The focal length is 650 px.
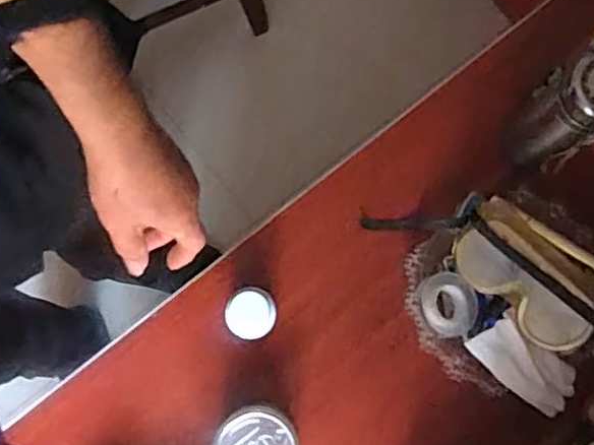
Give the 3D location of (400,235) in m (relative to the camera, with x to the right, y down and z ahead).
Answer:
(0.117, 0.013, 0.731)

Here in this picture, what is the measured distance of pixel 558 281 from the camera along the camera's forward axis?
2.025 feet

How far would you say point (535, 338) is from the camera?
2.115ft

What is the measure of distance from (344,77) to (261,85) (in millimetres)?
216

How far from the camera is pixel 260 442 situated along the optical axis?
2.048 feet

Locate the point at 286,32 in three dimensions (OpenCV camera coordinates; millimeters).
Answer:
(-27, -514, 1723)

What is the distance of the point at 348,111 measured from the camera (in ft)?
5.407

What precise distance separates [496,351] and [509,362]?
0.016 meters

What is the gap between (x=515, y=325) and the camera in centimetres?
65.2

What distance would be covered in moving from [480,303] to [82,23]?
1.575 feet

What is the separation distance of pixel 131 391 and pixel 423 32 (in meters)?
1.254

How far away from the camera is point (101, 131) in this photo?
0.448 metres

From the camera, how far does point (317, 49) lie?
1.703 metres

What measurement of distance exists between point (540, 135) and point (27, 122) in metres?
0.481

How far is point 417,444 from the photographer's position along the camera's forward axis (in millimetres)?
721

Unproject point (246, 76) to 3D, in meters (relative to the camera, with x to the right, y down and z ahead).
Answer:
(-0.130, -0.386, 1.694)

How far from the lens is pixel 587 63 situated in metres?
0.570

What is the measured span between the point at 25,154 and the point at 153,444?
0.336 meters
